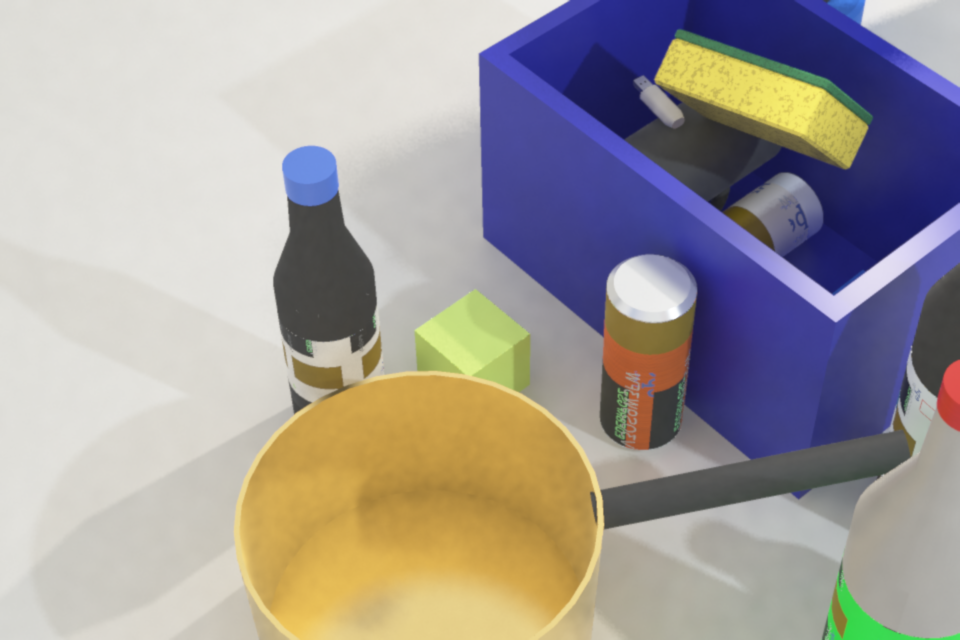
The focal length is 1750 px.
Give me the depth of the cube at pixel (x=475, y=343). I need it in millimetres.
Roughly 1107 mm from the viewpoint.
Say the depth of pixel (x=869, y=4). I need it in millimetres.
Looks like 1396 mm.
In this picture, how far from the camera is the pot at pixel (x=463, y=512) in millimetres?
1081 mm or so.
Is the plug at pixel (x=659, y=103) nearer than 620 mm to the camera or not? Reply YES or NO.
NO.
